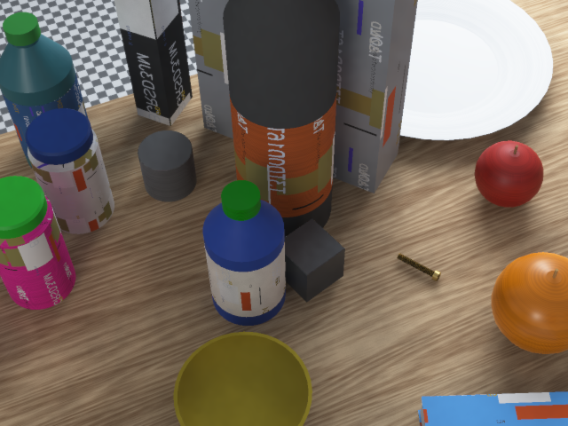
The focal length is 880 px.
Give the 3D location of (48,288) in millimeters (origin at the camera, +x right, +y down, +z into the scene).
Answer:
(-201, 65, 755)

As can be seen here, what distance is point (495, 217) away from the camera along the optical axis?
0.83 m

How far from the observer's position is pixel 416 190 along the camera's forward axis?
857mm

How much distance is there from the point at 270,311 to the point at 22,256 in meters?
0.21

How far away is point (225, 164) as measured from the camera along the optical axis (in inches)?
34.67

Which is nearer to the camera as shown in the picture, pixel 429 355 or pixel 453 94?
pixel 429 355

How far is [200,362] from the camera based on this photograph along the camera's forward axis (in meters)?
0.72

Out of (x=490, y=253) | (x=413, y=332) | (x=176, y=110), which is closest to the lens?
(x=413, y=332)

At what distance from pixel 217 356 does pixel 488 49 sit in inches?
18.69

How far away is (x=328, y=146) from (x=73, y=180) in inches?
8.77

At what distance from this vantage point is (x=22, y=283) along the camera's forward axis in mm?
740

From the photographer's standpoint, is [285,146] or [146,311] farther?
[146,311]

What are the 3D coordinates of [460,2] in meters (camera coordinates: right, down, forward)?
(0.201, -0.240, 1.007)

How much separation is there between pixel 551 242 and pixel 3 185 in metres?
0.49

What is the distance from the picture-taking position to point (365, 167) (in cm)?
83.2

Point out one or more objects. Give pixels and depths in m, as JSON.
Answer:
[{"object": "cylinder", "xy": [167, 165], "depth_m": 0.819}, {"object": "jar", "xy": [32, 247], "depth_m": 0.707}]

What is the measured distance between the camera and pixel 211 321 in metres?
0.77

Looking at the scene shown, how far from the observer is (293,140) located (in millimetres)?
710
